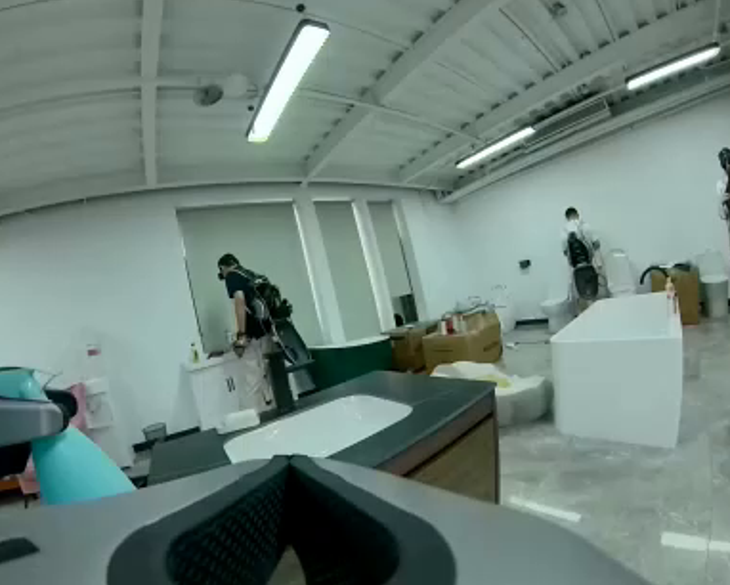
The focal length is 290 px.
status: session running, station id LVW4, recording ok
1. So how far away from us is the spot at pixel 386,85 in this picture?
Around 2.38 m
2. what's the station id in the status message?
LVW4
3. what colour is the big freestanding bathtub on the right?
white
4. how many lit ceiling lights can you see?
three
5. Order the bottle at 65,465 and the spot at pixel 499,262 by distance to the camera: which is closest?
The bottle at 65,465
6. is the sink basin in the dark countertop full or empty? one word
empty
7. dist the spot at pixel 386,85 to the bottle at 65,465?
Around 3.05 m
